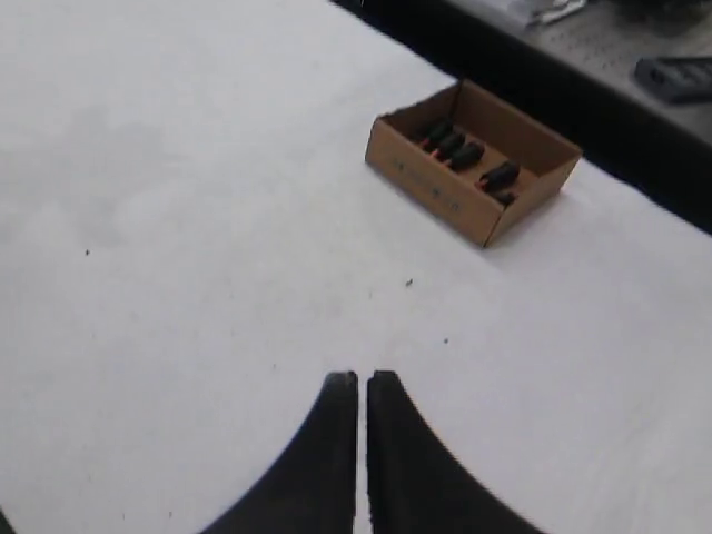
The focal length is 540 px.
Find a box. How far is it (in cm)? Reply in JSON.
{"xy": [428, 184], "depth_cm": 48.2}
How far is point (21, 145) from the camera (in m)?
0.460
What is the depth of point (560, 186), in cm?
53.5
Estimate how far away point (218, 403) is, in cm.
33.9
